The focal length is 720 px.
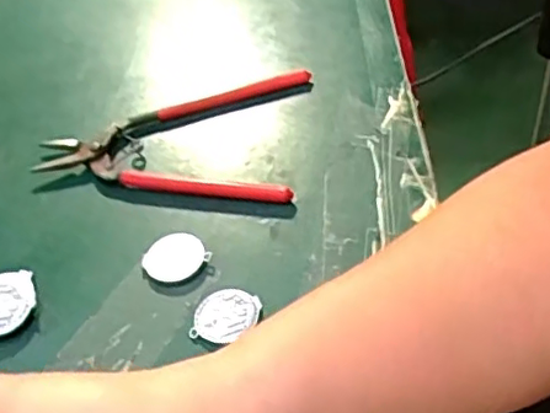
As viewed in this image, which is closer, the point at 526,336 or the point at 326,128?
the point at 526,336

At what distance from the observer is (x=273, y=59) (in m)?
0.483

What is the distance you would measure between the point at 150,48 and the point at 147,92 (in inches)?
1.94

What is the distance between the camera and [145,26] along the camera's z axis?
1.716 feet

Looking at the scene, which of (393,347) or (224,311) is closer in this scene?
(393,347)

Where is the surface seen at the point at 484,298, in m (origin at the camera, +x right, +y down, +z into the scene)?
(0.075, 0.033, 0.252)

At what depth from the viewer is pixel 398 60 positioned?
463mm

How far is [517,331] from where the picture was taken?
25.1cm

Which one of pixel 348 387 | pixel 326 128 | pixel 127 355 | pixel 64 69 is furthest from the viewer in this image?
pixel 64 69

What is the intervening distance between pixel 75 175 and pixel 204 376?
0.226 m

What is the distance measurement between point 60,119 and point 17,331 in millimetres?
164

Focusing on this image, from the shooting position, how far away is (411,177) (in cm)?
38.6

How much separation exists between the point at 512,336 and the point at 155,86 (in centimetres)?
30.4

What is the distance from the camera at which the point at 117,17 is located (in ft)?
1.762

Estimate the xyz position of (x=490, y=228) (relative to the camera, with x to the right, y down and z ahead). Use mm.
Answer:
(82, 8, 269)

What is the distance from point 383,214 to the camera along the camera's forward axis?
370mm

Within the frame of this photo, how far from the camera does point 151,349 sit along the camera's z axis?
0.329m

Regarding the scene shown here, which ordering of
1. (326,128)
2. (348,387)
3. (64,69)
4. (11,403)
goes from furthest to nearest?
(64,69) → (326,128) → (348,387) → (11,403)

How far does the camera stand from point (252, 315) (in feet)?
1.087

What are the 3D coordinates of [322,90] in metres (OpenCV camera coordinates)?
(0.031, -0.074, 0.456)

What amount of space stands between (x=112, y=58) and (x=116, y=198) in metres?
0.142

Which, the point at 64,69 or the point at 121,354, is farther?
the point at 64,69

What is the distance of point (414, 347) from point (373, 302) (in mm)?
20
